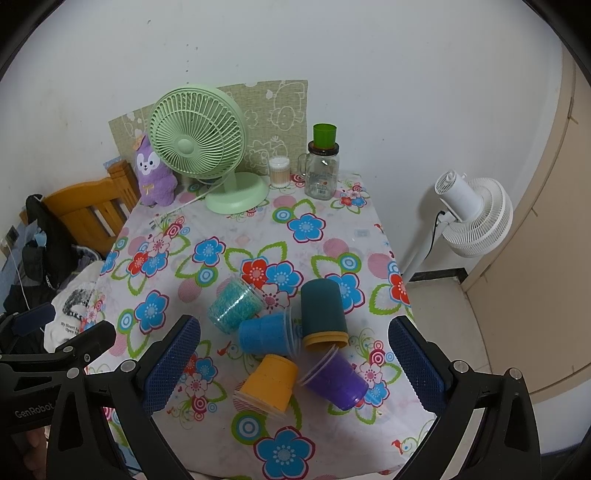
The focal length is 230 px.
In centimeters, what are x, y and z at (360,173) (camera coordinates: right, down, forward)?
(21.4, -25.4, 67.6)

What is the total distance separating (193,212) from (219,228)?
11.5 cm

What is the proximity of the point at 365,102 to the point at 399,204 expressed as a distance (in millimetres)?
416

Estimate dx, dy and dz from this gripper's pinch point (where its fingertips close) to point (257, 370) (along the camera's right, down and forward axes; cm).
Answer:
(-5.1, 12.5, 15.2)

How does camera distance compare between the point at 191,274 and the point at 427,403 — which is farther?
the point at 191,274

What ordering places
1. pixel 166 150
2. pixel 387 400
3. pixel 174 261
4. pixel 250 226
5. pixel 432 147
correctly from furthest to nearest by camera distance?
pixel 432 147 → pixel 250 226 → pixel 174 261 → pixel 166 150 → pixel 387 400

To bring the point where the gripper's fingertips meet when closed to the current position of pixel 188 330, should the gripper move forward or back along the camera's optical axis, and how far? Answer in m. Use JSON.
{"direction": "back", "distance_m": 0.033}

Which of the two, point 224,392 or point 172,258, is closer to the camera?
point 224,392

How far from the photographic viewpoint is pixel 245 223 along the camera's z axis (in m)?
0.526

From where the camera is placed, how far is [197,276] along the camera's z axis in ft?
1.420

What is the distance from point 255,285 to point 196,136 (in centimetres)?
29.8

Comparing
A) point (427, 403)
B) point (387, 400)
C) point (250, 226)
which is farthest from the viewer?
point (250, 226)

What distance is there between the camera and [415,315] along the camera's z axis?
1.108 meters

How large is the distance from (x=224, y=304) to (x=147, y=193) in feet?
1.509

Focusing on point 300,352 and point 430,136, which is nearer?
point 300,352

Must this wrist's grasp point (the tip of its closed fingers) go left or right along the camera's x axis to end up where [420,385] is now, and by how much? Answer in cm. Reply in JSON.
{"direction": "right", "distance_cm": 5.0}

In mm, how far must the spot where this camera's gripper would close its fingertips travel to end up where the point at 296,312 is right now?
262

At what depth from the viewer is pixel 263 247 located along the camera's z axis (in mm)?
477

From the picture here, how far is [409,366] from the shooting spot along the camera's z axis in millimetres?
82

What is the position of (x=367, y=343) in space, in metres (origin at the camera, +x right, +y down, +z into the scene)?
(0.122, 0.148, 0.340)

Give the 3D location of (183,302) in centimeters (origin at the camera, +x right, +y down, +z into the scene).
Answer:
(-21.1, 9.6, 39.4)

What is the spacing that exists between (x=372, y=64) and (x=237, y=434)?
81.6 centimetres

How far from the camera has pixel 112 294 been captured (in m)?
0.399

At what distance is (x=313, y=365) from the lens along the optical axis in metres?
0.322

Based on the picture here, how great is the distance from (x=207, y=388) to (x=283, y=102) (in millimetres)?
646

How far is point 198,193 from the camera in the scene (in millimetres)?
616

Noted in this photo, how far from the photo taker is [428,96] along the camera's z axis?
1.484ft
